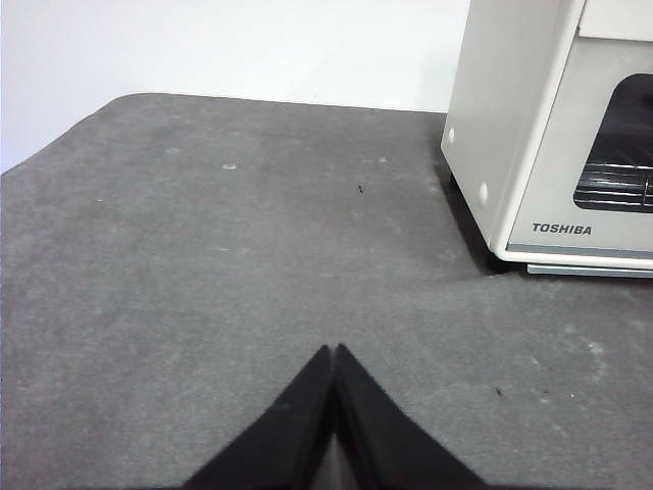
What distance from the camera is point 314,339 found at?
295 millimetres

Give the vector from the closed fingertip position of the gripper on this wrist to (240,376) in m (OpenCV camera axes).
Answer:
(-0.055, 0.045, 0.143)

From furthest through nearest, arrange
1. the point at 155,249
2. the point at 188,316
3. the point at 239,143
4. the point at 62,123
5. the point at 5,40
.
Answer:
1. the point at 62,123
2. the point at 5,40
3. the point at 239,143
4. the point at 155,249
5. the point at 188,316

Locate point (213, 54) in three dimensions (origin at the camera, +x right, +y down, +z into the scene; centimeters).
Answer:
(-17.4, -27.7, 67.3)

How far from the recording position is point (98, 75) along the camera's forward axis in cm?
68.5

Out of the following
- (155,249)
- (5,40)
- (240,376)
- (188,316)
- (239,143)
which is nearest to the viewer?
(240,376)

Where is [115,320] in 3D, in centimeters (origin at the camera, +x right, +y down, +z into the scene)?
(-14.0, 4.7, 29.7)

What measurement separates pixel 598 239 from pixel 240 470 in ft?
1.077

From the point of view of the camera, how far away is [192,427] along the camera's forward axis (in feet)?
0.778

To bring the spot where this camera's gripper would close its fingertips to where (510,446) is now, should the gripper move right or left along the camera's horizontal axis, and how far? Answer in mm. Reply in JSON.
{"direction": "right", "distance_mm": 90}

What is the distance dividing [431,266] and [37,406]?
27.4 centimetres

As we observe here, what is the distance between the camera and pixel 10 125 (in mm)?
723

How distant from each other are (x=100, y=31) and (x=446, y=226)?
0.564 metres

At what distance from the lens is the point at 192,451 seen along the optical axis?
22.7cm

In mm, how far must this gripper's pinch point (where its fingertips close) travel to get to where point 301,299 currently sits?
205

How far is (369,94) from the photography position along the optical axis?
708mm

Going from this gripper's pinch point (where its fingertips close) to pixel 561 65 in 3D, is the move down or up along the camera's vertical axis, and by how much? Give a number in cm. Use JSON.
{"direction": "up", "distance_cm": 13.1}

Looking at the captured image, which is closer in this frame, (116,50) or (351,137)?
(351,137)

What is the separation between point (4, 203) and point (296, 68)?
427 millimetres

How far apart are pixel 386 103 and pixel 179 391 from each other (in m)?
0.574

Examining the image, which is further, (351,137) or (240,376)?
(351,137)

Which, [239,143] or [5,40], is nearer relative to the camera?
[239,143]

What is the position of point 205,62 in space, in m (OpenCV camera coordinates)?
(-0.188, -0.267, 0.679)

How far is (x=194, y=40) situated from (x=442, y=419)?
2.032 feet

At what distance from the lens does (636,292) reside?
0.359 m

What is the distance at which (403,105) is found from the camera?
71.8 centimetres

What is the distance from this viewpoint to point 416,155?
22.39 inches
